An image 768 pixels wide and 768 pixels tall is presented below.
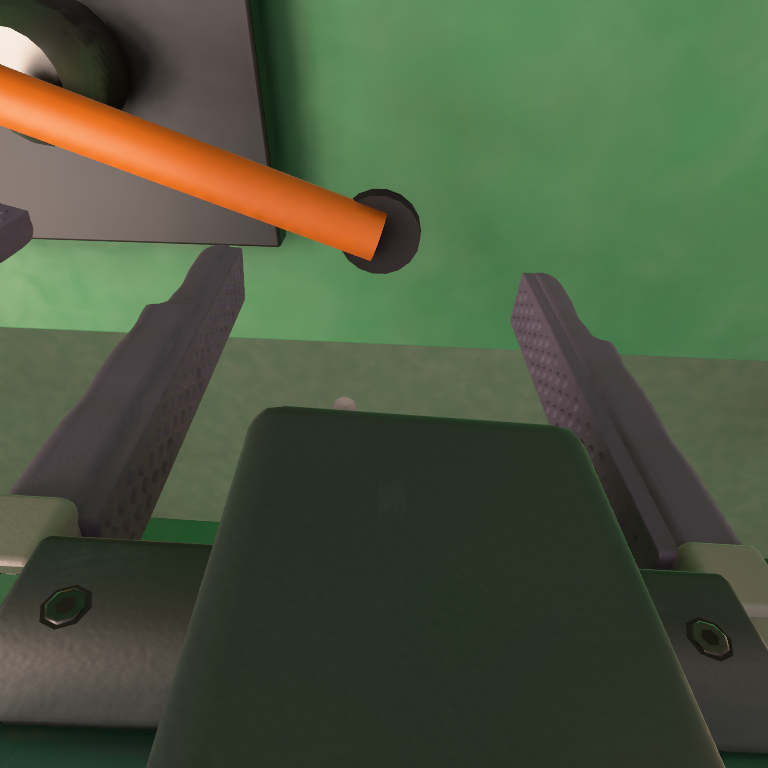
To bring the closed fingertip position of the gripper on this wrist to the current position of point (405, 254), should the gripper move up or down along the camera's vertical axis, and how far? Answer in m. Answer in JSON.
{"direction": "up", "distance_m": 0.027}

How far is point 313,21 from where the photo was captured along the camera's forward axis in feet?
0.86

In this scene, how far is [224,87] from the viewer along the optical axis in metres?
0.26

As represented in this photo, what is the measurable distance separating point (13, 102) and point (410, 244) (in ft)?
0.52

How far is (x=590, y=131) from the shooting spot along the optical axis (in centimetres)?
28.2

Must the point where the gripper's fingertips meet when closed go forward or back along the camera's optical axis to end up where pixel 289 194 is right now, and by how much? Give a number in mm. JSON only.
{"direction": "forward", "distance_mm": 57}

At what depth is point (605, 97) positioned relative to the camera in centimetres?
27.2

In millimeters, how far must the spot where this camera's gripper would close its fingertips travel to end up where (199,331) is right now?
62

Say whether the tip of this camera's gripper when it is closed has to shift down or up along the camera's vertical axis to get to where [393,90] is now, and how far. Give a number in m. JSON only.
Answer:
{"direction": "up", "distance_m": 0.117}

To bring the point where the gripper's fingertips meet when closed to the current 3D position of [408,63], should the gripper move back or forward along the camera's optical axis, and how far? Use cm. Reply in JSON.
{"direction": "forward", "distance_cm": 10.4}

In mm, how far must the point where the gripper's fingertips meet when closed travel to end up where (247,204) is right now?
91

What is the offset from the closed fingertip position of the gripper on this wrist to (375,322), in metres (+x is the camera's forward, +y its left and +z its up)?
(0.199, 0.005, 0.011)

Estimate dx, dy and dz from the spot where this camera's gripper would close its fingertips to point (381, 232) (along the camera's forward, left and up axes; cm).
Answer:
(6.4, 0.0, 3.3)

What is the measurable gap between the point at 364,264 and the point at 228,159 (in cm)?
7.0

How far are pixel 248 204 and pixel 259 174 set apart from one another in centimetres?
1.2

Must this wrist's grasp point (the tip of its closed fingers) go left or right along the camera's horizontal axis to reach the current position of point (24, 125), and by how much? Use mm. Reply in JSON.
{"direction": "left", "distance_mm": 137}

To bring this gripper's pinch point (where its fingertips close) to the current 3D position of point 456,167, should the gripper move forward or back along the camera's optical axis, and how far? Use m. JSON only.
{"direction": "forward", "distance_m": 0.133}

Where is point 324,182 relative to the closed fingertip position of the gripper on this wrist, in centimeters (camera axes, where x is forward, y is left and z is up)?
(14.4, 3.2, 8.3)

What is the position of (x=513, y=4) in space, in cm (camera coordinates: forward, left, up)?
(25.2, -5.9, 17.2)

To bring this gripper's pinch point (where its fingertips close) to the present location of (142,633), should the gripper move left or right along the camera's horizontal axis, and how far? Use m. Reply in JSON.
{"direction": "left", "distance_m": 0.023}
